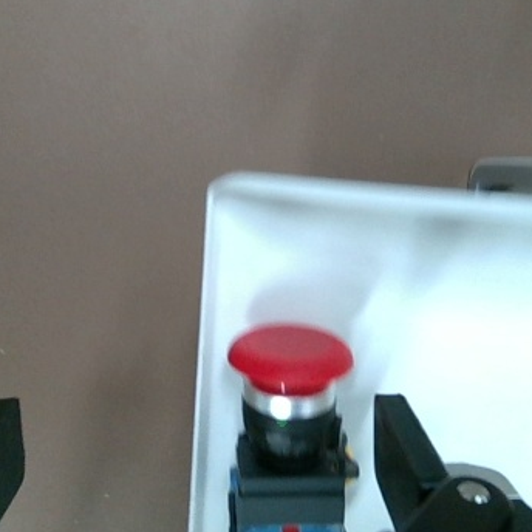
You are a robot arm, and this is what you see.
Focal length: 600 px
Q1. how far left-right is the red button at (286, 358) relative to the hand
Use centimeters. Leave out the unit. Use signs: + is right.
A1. 2.6

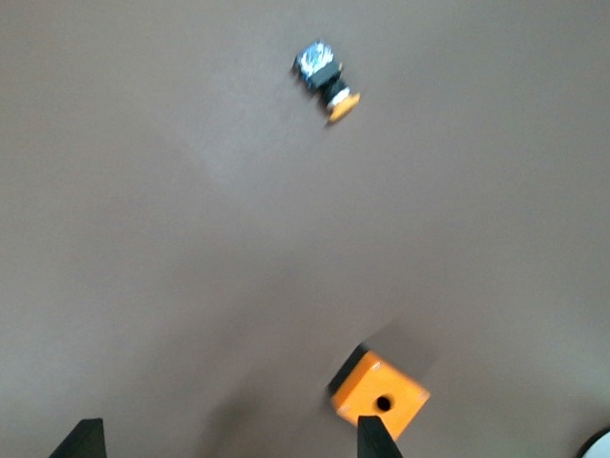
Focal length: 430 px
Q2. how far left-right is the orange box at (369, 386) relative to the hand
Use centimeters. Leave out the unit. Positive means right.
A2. 13.6

